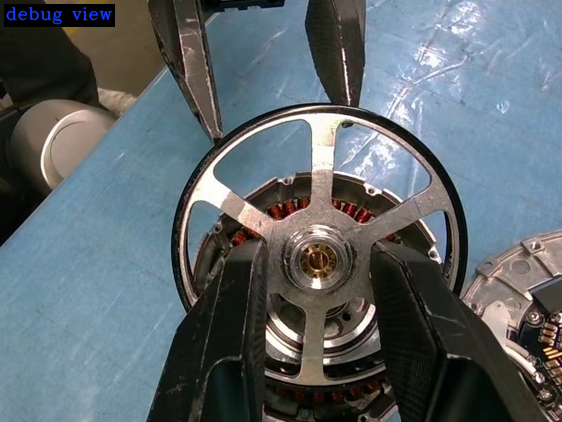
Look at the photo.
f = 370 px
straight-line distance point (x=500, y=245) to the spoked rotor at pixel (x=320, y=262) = 126 millimetres
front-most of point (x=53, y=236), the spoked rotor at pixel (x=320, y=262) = The spoked rotor at pixel (x=320, y=262)
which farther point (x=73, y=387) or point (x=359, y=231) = Point (x=73, y=387)
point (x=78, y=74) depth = 806 millimetres
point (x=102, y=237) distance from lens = 172 millimetres
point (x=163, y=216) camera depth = 177 millimetres
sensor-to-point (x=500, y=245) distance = 179 millimetres
